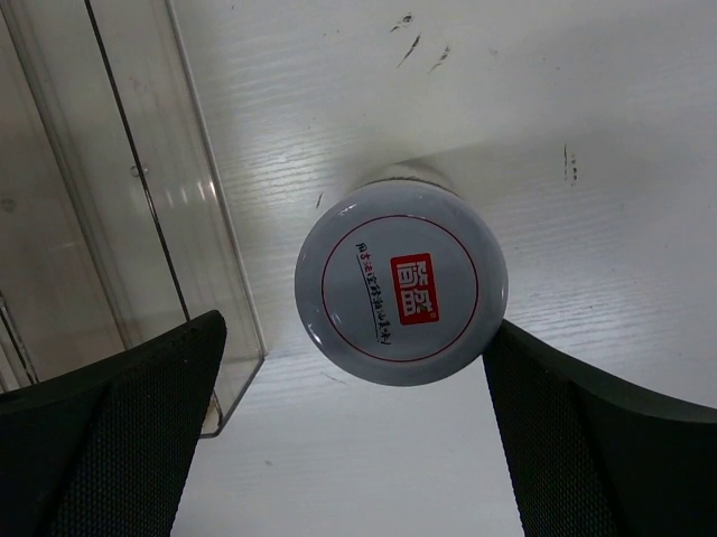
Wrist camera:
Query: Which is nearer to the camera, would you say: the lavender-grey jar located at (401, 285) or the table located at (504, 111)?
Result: the lavender-grey jar
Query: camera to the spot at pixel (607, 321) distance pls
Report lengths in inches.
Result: 8.5 in
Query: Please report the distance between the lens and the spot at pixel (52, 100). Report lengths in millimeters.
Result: 212 mm
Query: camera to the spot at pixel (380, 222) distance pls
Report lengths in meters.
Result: 0.118 m
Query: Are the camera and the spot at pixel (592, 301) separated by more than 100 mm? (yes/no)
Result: yes
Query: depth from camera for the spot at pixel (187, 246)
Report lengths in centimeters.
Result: 22.7 cm
